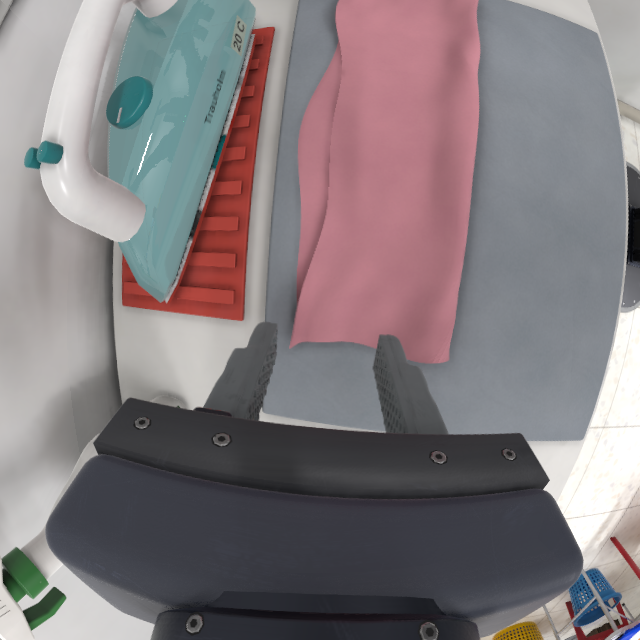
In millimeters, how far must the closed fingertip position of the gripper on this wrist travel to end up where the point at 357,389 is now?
100

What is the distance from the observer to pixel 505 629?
1.24 m

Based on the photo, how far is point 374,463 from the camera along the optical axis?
6.6 cm

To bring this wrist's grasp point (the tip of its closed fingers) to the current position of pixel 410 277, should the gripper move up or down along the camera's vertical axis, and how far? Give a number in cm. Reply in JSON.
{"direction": "up", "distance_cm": 4.3}

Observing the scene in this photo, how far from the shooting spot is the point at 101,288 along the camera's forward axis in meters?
0.29

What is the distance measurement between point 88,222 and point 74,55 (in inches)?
4.16

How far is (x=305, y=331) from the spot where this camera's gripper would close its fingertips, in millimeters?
81

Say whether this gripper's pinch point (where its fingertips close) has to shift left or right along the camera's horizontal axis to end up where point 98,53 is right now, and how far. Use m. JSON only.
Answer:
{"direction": "left", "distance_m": 0.132}

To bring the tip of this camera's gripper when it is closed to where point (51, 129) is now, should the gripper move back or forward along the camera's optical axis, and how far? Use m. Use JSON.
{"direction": "back", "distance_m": 0.055}

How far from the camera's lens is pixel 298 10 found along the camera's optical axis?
0.20 metres

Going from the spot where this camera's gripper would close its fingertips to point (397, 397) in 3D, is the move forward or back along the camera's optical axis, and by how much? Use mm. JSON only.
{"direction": "back", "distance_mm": 51}

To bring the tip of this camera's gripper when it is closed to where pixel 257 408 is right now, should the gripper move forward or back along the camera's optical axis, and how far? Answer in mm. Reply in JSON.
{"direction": "back", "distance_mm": 47}

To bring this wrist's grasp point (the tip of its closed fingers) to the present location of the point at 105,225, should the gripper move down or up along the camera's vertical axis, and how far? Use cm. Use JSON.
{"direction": "up", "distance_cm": 7.3}

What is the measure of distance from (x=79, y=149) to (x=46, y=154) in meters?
0.02

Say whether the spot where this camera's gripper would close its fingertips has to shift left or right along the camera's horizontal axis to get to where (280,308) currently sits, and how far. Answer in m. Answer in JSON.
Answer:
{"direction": "left", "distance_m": 0.034}

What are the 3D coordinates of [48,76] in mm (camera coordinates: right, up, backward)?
(-235, 210, -148)

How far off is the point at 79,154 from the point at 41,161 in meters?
0.02

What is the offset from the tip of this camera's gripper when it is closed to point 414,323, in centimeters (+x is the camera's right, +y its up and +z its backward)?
(6.3, 1.1, -5.6)

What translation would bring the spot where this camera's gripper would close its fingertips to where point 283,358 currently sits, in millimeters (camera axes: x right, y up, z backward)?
(-33, -18, -94)

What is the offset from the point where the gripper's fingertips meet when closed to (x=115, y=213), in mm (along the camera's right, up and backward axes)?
(-131, 80, -2)
